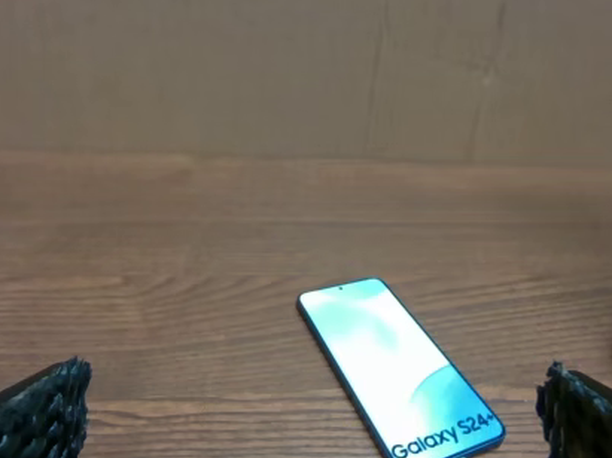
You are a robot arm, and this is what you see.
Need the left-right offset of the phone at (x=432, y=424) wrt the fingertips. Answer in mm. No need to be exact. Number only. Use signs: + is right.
66
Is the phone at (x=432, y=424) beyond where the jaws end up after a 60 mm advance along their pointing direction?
Yes.
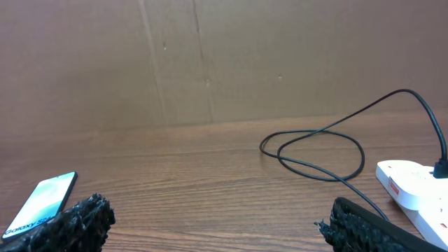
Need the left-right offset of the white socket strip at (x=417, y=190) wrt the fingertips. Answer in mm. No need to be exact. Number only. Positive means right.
227
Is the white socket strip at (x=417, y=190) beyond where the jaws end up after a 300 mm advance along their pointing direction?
No.
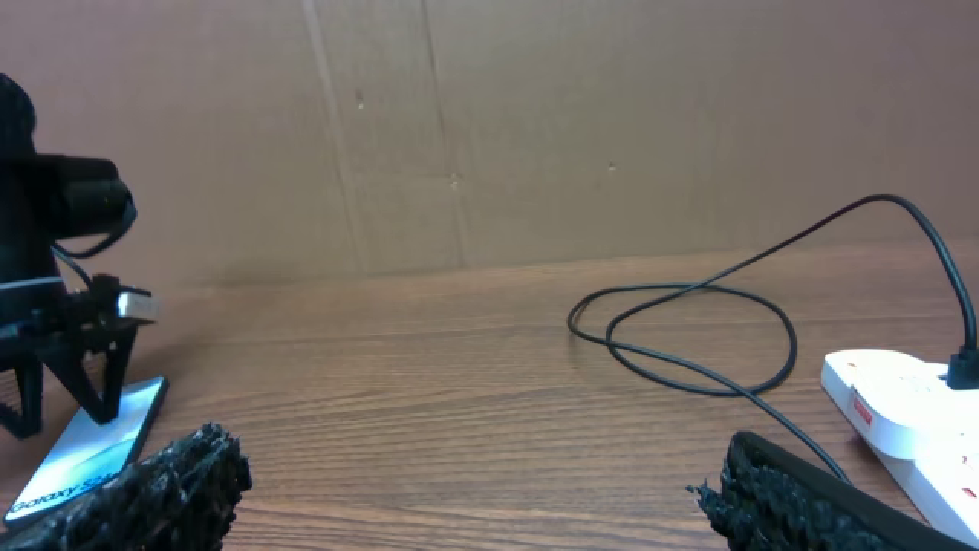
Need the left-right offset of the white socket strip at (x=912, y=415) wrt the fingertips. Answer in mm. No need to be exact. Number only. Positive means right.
227
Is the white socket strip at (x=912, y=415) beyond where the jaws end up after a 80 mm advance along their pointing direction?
Yes.
